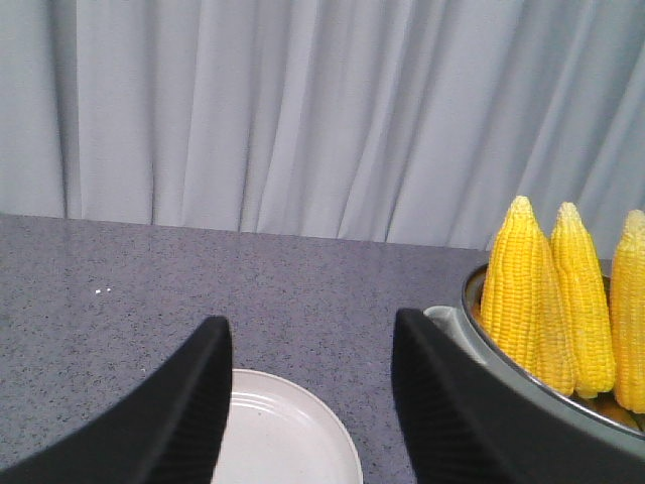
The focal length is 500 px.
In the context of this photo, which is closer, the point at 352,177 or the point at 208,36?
the point at 208,36

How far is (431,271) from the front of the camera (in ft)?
2.469

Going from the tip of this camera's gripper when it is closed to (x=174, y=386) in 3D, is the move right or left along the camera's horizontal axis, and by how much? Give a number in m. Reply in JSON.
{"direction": "left", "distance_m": 0.023}

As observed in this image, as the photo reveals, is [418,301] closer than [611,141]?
Yes

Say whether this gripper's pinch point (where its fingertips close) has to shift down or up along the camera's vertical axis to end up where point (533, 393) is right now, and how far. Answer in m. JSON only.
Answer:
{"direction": "down", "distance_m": 0.086}

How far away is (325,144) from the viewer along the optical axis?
2.454ft

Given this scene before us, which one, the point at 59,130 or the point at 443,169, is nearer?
the point at 59,130

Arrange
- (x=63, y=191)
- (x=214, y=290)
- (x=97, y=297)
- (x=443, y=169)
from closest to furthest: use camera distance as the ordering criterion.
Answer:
(x=97, y=297) < (x=214, y=290) < (x=63, y=191) < (x=443, y=169)

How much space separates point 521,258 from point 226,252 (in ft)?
1.355

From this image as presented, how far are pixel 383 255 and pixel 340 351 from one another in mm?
257

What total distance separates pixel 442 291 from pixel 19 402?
1.690 feet

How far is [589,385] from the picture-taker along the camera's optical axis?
1.459ft

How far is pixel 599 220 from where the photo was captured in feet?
2.881

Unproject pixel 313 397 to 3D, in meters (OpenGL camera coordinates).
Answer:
(0.004, -0.155, -0.446)

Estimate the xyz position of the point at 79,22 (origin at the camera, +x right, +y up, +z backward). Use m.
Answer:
(-0.279, 0.242, -0.609)

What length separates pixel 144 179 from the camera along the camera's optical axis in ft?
2.374

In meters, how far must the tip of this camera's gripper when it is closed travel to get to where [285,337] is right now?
0.451

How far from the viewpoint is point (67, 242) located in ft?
2.202

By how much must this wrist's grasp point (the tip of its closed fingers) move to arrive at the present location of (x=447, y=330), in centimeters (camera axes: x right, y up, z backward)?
(11.4, -5.9, -29.6)

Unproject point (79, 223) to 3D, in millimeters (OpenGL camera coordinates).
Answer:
(-330, -1, -722)

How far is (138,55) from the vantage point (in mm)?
650

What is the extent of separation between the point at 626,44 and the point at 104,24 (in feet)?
2.389

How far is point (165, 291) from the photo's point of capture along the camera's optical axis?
23.83 inches

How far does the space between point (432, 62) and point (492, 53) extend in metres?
0.080

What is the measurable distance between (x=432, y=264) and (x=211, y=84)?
420 millimetres

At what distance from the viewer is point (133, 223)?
74.7 centimetres

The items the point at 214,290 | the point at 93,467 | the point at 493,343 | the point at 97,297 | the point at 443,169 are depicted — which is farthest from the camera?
the point at 443,169
